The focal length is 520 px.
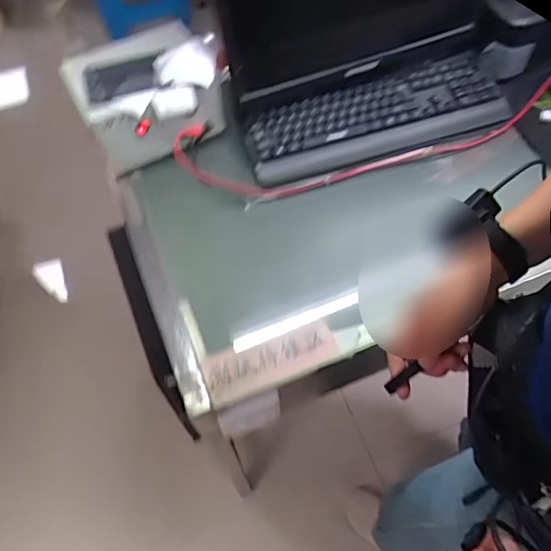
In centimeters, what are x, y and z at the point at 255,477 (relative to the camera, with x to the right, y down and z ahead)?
(-4.9, 50.0, 127.5)

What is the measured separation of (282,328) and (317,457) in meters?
0.361

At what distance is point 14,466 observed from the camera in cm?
147.6

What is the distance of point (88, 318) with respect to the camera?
5.430ft

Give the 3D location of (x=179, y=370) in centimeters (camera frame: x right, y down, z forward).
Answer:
(-13.1, 13.0, 70.5)

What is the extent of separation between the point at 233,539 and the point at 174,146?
0.993 m

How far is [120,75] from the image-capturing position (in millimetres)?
784

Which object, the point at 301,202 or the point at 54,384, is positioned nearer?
the point at 301,202

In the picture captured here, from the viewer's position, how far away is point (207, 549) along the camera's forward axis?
128.5 cm

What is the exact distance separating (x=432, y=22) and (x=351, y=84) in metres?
0.610

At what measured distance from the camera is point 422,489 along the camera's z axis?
75.3 cm

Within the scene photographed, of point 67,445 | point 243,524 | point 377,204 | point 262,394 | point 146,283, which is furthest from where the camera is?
point 67,445

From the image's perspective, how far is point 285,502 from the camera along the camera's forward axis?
133.1 centimetres

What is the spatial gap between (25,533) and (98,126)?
117.7 centimetres

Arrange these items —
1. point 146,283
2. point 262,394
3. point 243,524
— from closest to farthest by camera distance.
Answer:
1. point 262,394
2. point 146,283
3. point 243,524

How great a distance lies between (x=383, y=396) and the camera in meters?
1.351

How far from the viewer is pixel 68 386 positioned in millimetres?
1619

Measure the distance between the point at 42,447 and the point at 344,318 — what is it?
969mm

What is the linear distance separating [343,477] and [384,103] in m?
0.957

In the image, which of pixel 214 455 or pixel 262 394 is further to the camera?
pixel 214 455

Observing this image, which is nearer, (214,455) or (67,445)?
(214,455)

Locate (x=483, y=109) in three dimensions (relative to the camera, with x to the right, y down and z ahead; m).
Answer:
(0.348, -0.278, 0.863)

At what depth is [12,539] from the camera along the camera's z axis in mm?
1374
